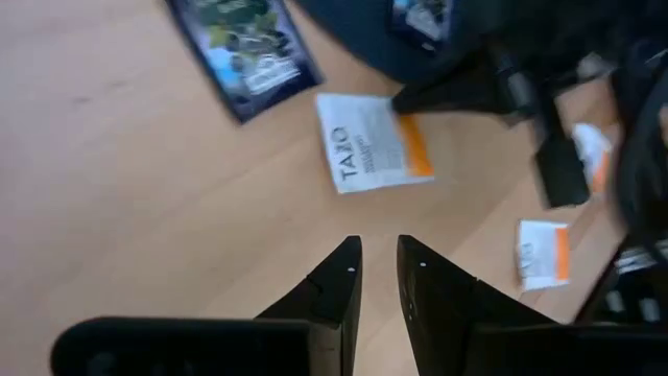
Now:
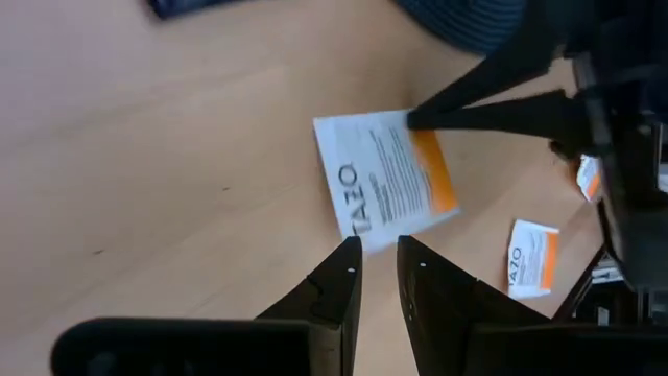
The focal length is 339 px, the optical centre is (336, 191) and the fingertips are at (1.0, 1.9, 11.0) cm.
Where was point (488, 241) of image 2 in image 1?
[496, 241]
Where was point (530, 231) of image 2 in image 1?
[538, 228]
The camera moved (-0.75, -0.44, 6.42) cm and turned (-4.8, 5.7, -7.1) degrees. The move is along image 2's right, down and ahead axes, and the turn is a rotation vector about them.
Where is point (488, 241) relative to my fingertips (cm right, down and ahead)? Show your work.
Same point in image 1: (496, 241)
Lens distortion: small
Without the rotation = (496, 241) rotated by (4.8, -5.7, 7.1) degrees = (450, 227)
Disparity in x = 450 - 488 = -38 px
Pixels from centre = 450 - 336 = 114 px
Depth = (focal length * move right - pixels from centre * move ahead) / disparity = (339 * (-0.75) - 114 * 6.42) / (-38) = (-254.25 - 731.88) / (-38) = -986.13 / (-38) = 26.0 cm
Right of the camera = (x - centre x) * depth / focal length = (488 - 336) * 26.0 / 339 = 11.7 cm
Down from the camera = (y - centre y) * depth / focal length = (241 - 191) * 26.0 / 339 = 3.8 cm
From the fingertips = (right, down, depth) - fingertips = (11.7, 3.8, 26.0) - (1.0, 1.9, 11.0) = (10.7, 1.9, 15.0) cm
Between the fingers? no
